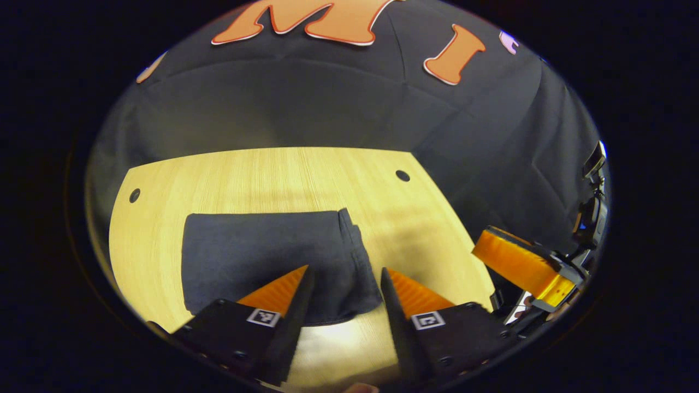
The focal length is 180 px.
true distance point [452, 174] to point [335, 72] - 727 mm.
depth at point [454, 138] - 511 mm.
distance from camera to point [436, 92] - 340 mm.
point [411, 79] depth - 312 mm.
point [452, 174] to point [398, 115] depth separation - 324 mm.
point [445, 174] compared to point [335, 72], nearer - Point [335, 72].
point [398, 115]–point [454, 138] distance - 261 mm.
